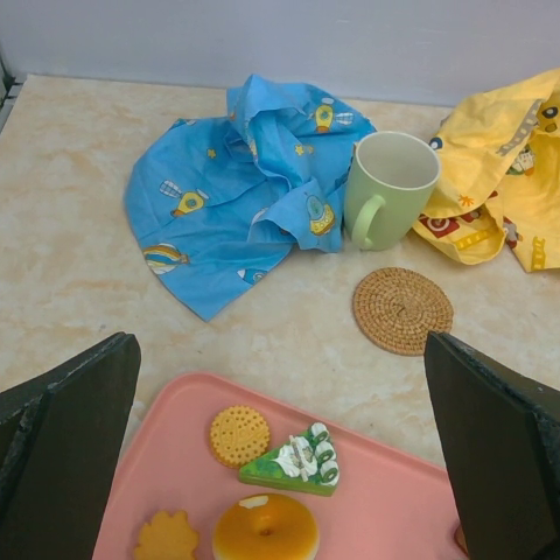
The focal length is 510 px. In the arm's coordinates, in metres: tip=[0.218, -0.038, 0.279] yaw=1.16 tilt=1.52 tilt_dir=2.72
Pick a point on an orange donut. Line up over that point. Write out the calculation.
Orange donut: at (266, 530)
Spot straight below the gripper: (244, 520)
Gap right in the image ≈ 0.014 m
Gap up in the image ≈ -0.006 m
Image right, in the arm's axes = (cos(yaw), sin(yaw)) = (cos(1.16), sin(1.16)) = (0.399, 0.917)
Image up, in the arm's axes = (-sin(yaw), cos(yaw)) = (-0.917, 0.399)
Move = gap right × image right + gap up × image up = 0.014 × (0.399, 0.917) + (-0.006) × (-0.917, 0.399) = (0.011, 0.010) m
Target = tip + move = (0.218, -0.038) + (0.011, 0.010) = (0.229, -0.028) m
Length of the move = √(0.011² + 0.010²) = 0.015 m
Lined up before the move (within 0.02 m)? 0.015 < 0.02, so yes
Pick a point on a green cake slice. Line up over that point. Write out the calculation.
Green cake slice: at (298, 467)
Spot straight below the gripper: (244, 520)
Gap right in the image ≈ 0.036 m
Gap up in the image ≈ 0.035 m
Image right, in the arm's axes = (cos(yaw), sin(yaw)) = (cos(1.16), sin(1.16)) = (0.399, 0.917)
Image up, in the arm's axes = (-sin(yaw), cos(yaw)) = (-0.917, 0.399)
Move = gap right × image right + gap up × image up = 0.036 × (0.399, 0.917) + 0.035 × (-0.917, 0.399) = (-0.018, 0.047) m
Target = tip + move = (0.218, -0.038) + (-0.018, 0.047) = (0.200, 0.009) m
Length of the move = √((-0.018)² + 0.047²) = 0.050 m
Lined up before the move (within 0.02 m)? 0.050 ≥ 0.02, so no
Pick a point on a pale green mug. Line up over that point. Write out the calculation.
Pale green mug: at (411, 169)
Spot straight below the gripper: (244, 520)
Gap right in the image ≈ 0.150 m
Gap up in the image ≈ 0.313 m
Image right, in the arm's axes = (cos(yaw), sin(yaw)) = (cos(1.16), sin(1.16)) = (0.399, 0.917)
Image up, in the arm's axes = (-sin(yaw), cos(yaw)) = (-0.917, 0.399)
Move = gap right × image right + gap up × image up = 0.150 × (0.399, 0.917) + 0.313 × (-0.917, 0.399) = (-0.227, 0.262) m
Target = tip + move = (0.218, -0.038) + (-0.227, 0.262) = (-0.009, 0.224) m
Length of the move = √((-0.227)² + 0.262²) = 0.347 m
Lined up before the move (within 0.02 m)? 0.347 ≥ 0.02, so no
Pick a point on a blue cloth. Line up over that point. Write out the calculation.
Blue cloth: at (239, 177)
Spot straight below the gripper: (244, 520)
Gap right in the image ≈ -0.019 m
Gap up in the image ≈ 0.347 m
Image right, in the arm's axes = (cos(yaw), sin(yaw)) = (cos(1.16), sin(1.16)) = (0.399, 0.917)
Image up, in the arm's axes = (-sin(yaw), cos(yaw)) = (-0.917, 0.399)
Move = gap right × image right + gap up × image up = -0.019 × (0.399, 0.917) + 0.347 × (-0.917, 0.399) = (-0.326, 0.121) m
Target = tip + move = (0.218, -0.038) + (-0.326, 0.121) = (-0.108, 0.083) m
Length of the move = √((-0.326)² + 0.121²) = 0.348 m
Lined up before the move (within 0.02 m)? 0.348 ≥ 0.02, so no
